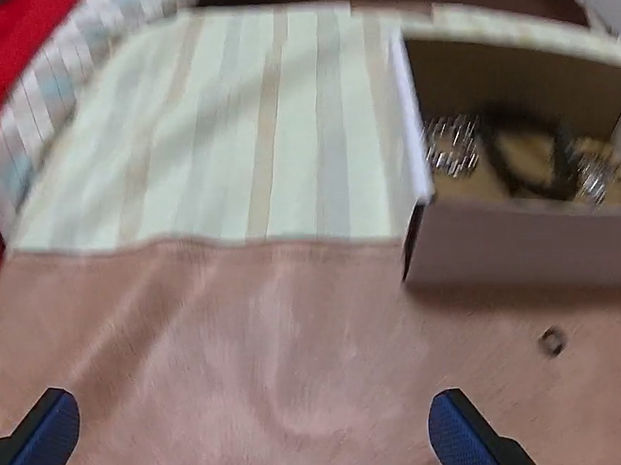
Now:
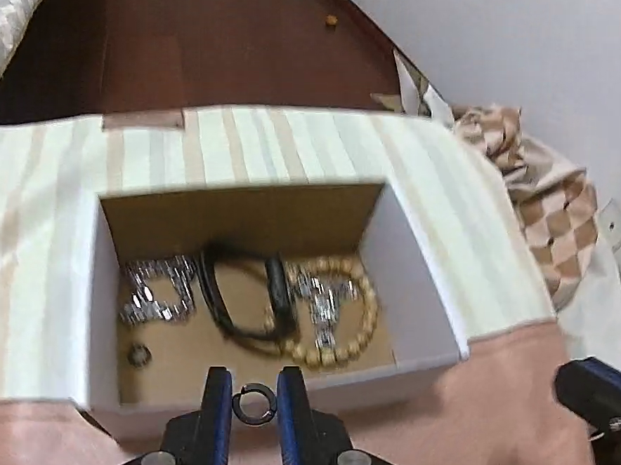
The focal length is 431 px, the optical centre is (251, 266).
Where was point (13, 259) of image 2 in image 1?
[274, 111]
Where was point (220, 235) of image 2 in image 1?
[497, 100]
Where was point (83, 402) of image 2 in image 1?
[424, 195]
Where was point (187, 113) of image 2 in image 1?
[434, 6]
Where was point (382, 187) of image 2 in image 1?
out of view
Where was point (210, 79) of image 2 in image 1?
hidden
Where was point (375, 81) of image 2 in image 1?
hidden
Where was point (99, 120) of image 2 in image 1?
[344, 7]
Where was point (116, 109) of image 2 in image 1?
hidden
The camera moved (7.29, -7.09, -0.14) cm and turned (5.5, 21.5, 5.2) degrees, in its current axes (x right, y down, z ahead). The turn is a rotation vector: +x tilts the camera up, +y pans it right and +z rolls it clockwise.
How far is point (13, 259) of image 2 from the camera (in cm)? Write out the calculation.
Match in image 1: (274, 111)
Lens distortion: too large to triangulate
Depth by eye ~ 27.5 cm
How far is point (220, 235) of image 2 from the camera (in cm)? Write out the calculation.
Match in image 1: (497, 100)
Lens distortion: too large to triangulate
Depth by eye ~ 27.2 cm
